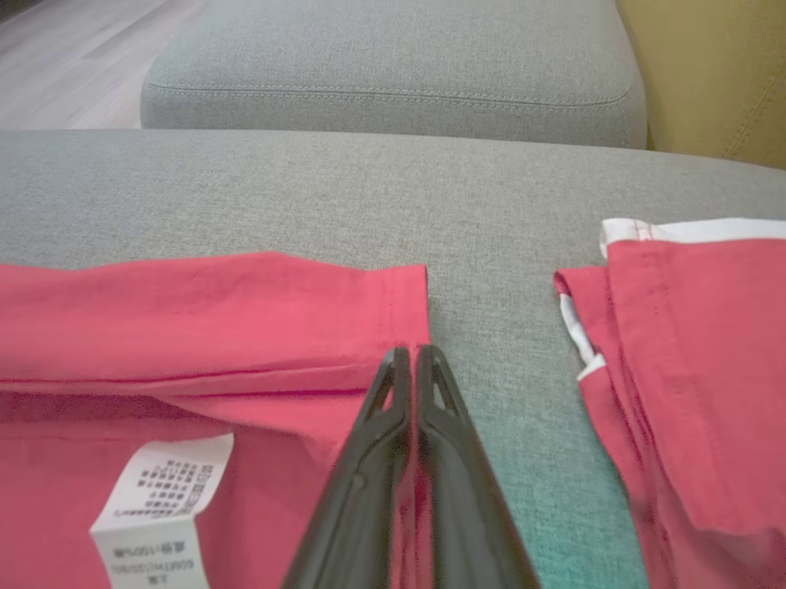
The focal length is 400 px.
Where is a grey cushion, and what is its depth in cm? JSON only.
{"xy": [390, 65], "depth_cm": 37.5}
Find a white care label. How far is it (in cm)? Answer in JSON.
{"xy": [154, 506], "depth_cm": 9.6}
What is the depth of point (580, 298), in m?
0.150
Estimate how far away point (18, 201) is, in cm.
21.8
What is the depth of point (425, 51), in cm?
37.7
